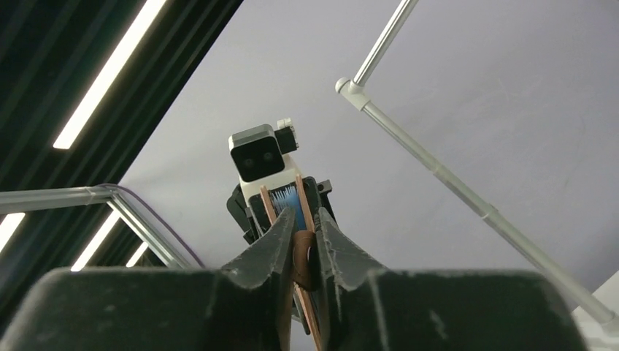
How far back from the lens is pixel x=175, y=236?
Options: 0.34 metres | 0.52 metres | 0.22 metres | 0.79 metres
0.79 metres

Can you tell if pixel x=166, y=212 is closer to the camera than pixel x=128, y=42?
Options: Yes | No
Yes

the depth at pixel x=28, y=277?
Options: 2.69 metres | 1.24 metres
2.69 metres

